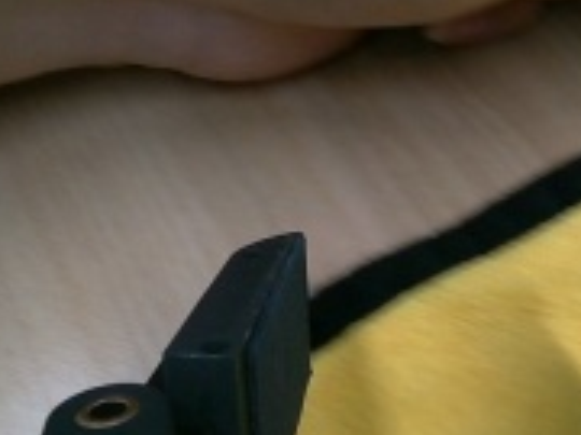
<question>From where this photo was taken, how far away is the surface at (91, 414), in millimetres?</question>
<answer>70 millimetres.</answer>
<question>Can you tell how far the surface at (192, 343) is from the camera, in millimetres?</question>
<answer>73 millimetres.</answer>
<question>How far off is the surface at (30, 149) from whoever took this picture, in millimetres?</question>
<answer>155 millimetres.</answer>
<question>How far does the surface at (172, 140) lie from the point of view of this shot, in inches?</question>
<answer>6.0 inches.</answer>
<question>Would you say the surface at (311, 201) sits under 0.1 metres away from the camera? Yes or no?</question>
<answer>No.</answer>
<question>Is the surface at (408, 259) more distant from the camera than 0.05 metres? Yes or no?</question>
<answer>Yes.</answer>
